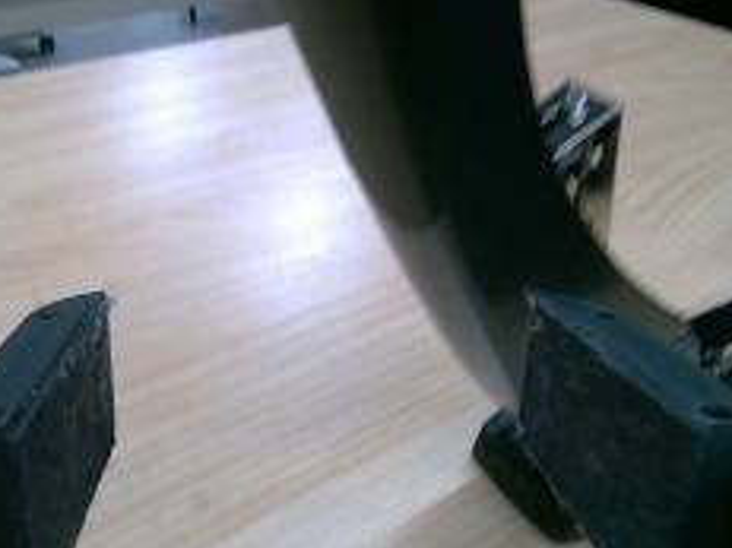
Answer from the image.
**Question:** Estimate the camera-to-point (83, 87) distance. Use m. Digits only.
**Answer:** 0.473

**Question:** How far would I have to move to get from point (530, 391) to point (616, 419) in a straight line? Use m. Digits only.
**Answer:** 0.022

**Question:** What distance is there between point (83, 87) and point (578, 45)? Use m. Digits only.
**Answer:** 0.412

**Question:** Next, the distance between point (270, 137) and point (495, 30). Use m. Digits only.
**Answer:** 0.345

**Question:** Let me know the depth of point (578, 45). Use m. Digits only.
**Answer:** 0.628

